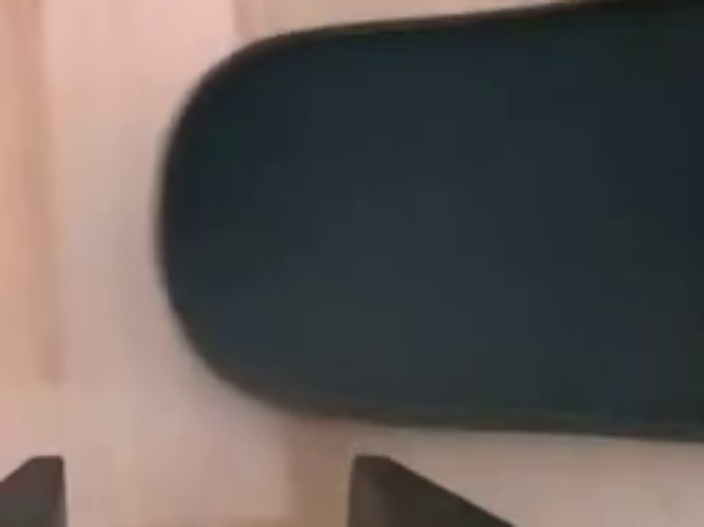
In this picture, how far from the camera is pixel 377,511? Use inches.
~3.9 inches
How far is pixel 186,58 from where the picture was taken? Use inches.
~8.5 inches
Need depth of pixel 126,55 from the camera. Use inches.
~8.5 inches
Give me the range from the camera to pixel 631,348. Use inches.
~7.1 inches
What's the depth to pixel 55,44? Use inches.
~8.5 inches
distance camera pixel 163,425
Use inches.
~7.7 inches
